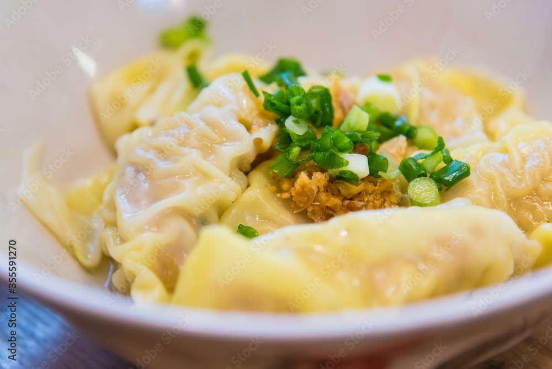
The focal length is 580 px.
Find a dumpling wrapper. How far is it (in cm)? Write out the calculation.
Position in the image: (356, 260)
Endpoints: (177, 282), (536, 243)
Size in pixels = √((536 - 177)² + (282 - 243)²) = 361 px
Real size ≈ 6.5 cm
Distance from the camera = focal length · real size / size in pixels = 580 · 6.5 / 361 = 10.4 cm
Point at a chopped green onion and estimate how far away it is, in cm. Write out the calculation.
Position in the image: (282, 68)
Endpoints: (259, 78), (300, 64)
Size in pixels = √((300 - 259)² + (78 - 64)²) = 43 px
Real size ≈ 1.2 cm
Distance from the camera = focal length · real size / size in pixels = 580 · 1.2 / 43 = 16.2 cm
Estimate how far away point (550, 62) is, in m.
0.163
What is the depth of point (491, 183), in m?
0.125
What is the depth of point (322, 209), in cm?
12.2
